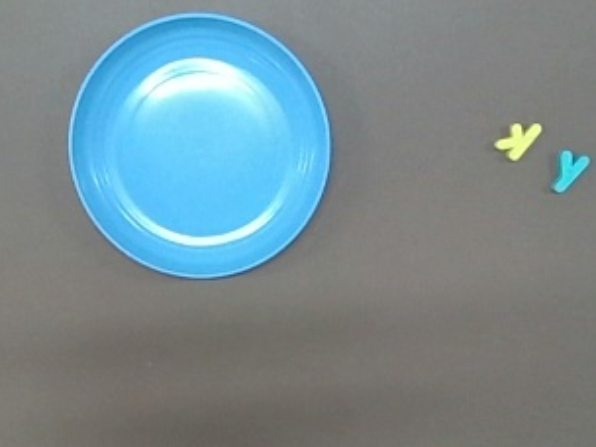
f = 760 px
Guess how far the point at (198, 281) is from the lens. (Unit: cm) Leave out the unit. 61.4
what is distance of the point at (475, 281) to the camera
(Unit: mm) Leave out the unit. 630
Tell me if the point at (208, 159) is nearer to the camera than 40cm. No
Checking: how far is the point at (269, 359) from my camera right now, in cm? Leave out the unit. 62.7
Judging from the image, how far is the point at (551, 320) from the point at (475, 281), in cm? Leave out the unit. 7.4
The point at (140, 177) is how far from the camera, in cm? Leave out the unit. 59.2
